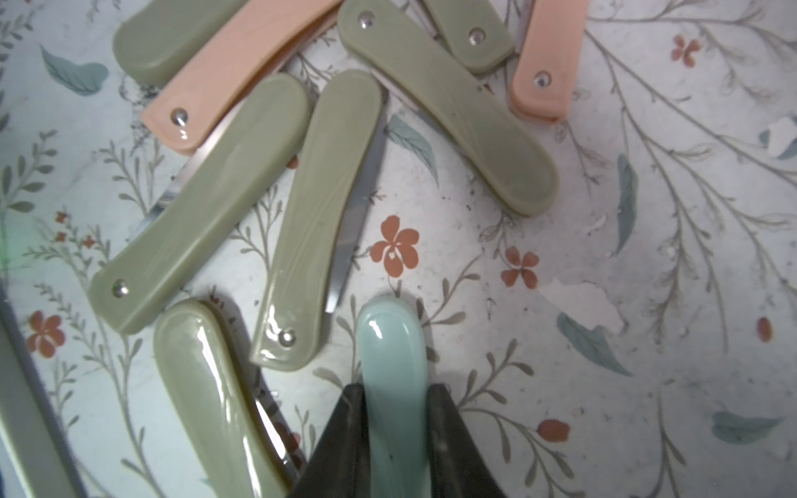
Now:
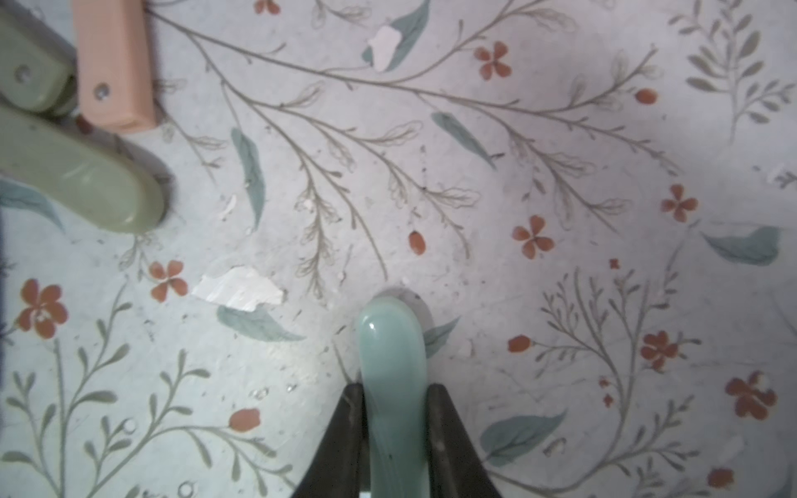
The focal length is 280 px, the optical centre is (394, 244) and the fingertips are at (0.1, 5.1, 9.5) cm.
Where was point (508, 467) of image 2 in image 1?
out of view
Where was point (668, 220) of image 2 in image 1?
out of view
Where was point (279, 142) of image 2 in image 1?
[660, 184]
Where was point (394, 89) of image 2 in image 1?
[780, 178]
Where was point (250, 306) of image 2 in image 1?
[590, 325]
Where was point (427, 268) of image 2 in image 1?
[768, 358]
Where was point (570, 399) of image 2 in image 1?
out of view
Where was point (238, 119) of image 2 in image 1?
[628, 148]
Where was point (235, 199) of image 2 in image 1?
[604, 219]
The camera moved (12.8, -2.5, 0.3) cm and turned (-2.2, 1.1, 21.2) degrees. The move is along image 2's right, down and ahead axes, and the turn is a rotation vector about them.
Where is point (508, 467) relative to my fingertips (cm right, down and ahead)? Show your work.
Same point in image 1: out of view, so can't triangulate
Depth ≈ 10.0 cm
Right of the camera ≈ 4.1 cm
Down from the camera ≈ 7.5 cm
Offset = (right, down, depth) − fingertips = (4.1, 7.5, 10.0) − (0.1, 5.1, 9.5) = (4.0, 2.4, 0.5) cm
Between the fingers? no
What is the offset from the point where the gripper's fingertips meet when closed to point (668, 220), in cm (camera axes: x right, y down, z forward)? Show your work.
Same point in image 1: out of view, so can't triangulate
Depth ≈ 10.4 cm
Right of the camera = (x − centre x) × depth / focal length = (668 − 394) × 10.4 / 280 = 10.2 cm
Down from the camera = (y − centre y) × depth / focal length = (220 − 244) × 10.4 / 280 = -0.9 cm
Offset = (right, down, depth) − fingertips = (10.2, -0.9, 10.4) − (0.1, 5.1, 9.5) = (10.1, -6.0, 0.9) cm
Between the fingers? no
